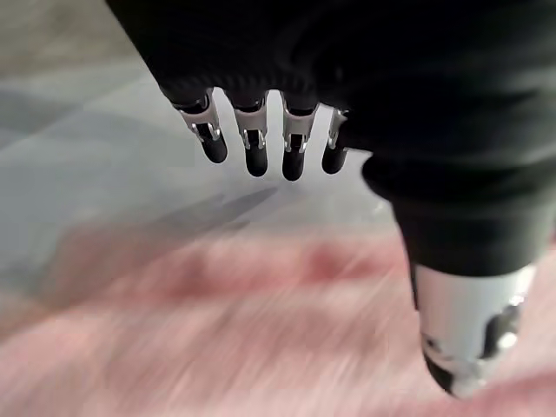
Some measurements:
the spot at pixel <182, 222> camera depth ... 0.195 m
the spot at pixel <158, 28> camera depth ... 0.071 m
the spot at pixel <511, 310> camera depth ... 0.072 m
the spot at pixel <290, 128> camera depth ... 0.150 m
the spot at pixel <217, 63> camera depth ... 0.081 m
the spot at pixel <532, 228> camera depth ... 0.059 m
